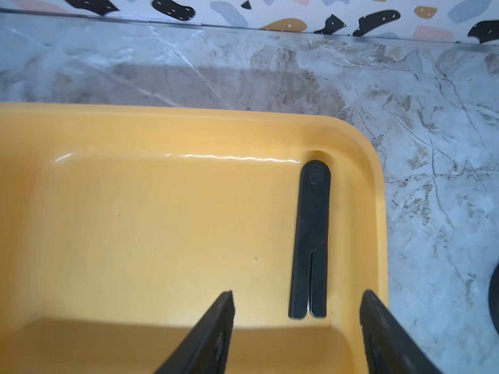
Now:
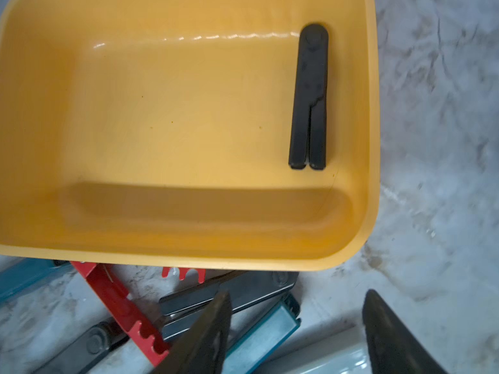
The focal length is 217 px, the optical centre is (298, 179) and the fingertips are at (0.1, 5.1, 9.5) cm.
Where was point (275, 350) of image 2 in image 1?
out of view
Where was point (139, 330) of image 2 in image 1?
out of view
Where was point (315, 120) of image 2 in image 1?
[317, 266]
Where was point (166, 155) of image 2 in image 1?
[146, 288]
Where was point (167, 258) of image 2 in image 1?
out of view
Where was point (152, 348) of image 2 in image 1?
out of view
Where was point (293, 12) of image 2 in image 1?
[294, 143]
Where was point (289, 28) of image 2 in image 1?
[288, 155]
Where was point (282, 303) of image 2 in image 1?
out of view
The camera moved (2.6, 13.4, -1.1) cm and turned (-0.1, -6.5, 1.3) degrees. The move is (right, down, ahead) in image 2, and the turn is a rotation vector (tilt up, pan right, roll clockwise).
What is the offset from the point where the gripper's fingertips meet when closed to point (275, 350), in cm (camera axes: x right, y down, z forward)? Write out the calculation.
Match in image 1: out of view, so can't triangulate
Depth ≈ 19.8 cm
Right of the camera ≈ -2.0 cm
Down from the camera ≈ 14.6 cm
Offset = (right, down, depth) - fingertips = (-2.0, 14.6, 19.8) - (0.1, 5.1, 9.5) = (-2.1, 9.5, 10.3) cm
Between the fingers? no
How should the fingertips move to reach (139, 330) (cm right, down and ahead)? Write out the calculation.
Match in image 1: out of view, so can't triangulate
Depth ≈ 20.8 cm
Right of the camera ≈ -15.3 cm
Down from the camera ≈ 13.6 cm
Offset = (right, down, depth) - fingertips = (-15.3, 13.6, 20.8) - (0.1, 5.1, 9.5) = (-15.4, 8.5, 11.3) cm
Between the fingers? no
